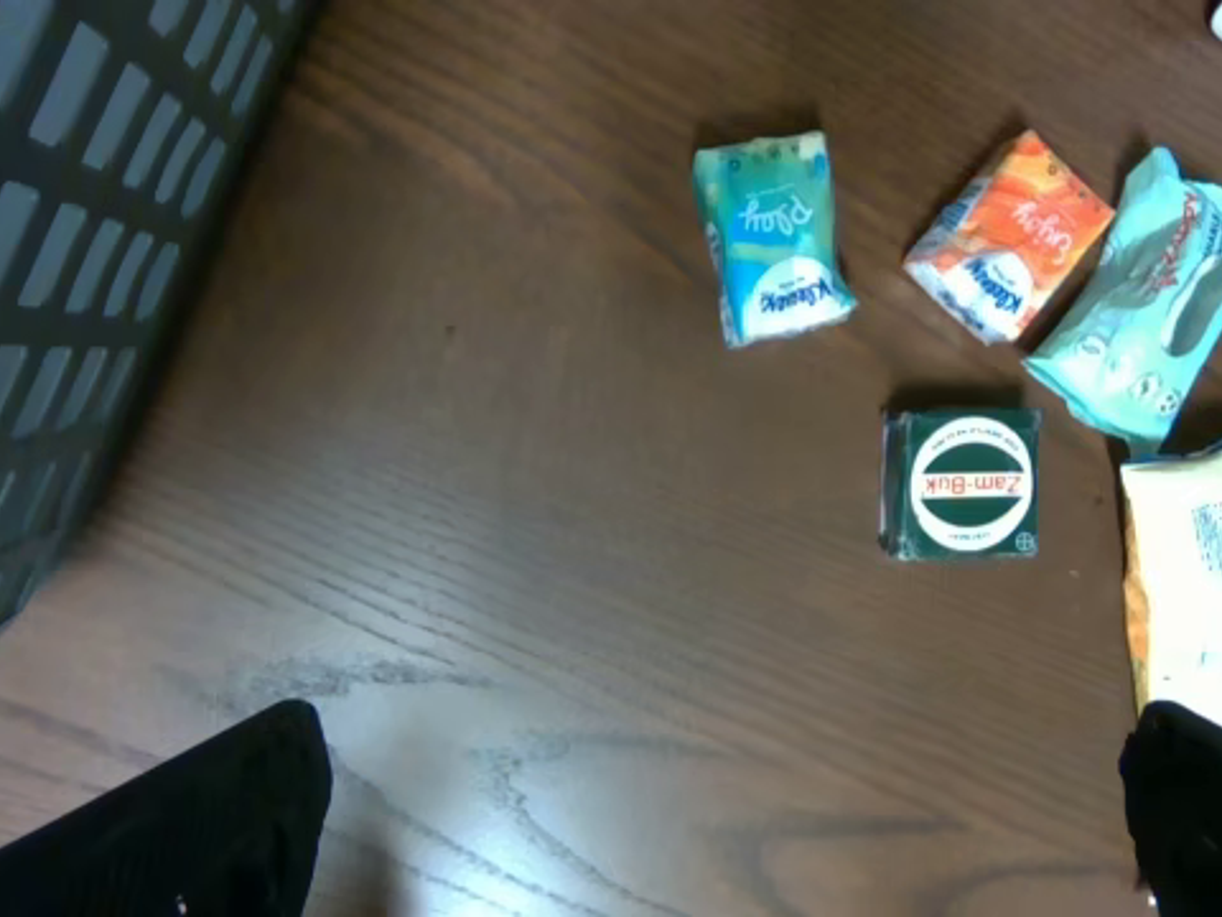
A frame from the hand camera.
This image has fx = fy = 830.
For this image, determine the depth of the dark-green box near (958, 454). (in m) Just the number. 0.340
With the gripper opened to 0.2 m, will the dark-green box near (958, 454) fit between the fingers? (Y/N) Y
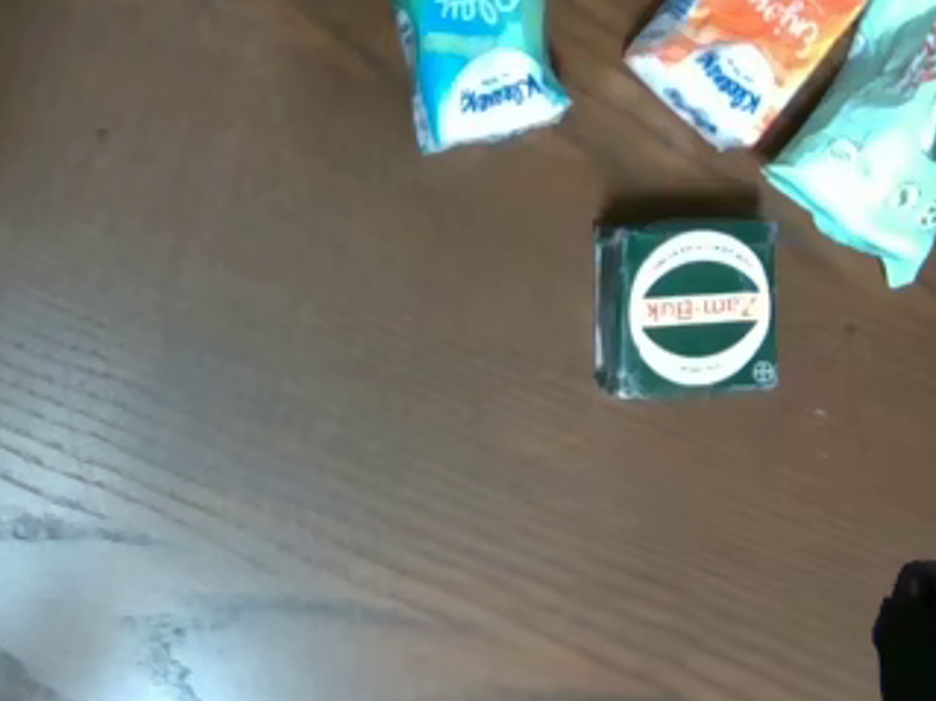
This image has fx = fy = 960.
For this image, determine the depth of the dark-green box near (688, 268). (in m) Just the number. 0.340
